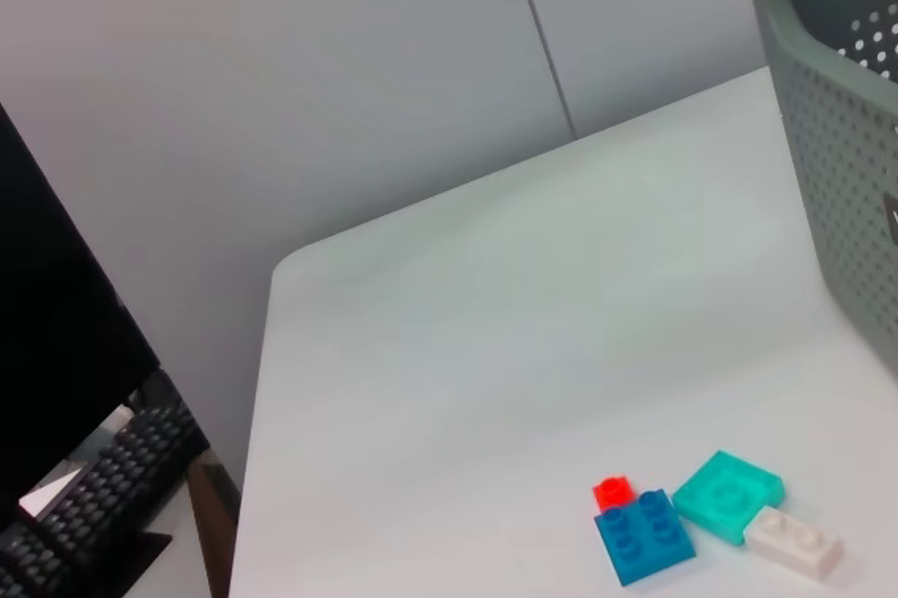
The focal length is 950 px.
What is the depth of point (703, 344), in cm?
50.3
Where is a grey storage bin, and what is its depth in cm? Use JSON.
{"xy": [886, 220], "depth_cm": 35.7}
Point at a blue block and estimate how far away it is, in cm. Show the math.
Pixel: (644, 534)
Edges: (608, 550), (679, 520)
Apparent size = √((679 − 608)² + (550 − 520)²) = 77 px
True size ≈ 3.1 cm
Distance from the camera = focal length × true size / apparent size = 950 × 3.1 / 77 = 38.2 cm
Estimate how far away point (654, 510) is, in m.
0.395
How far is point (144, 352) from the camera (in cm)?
94.1
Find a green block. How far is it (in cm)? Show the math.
Pixel: (728, 491)
Edges: (702, 526), (755, 468)
Apparent size = √((755 − 702)² + (526 − 468)²) = 79 px
True size ≈ 3.4 cm
Distance from the camera = focal length × true size / apparent size = 950 × 3.4 / 79 = 40.9 cm
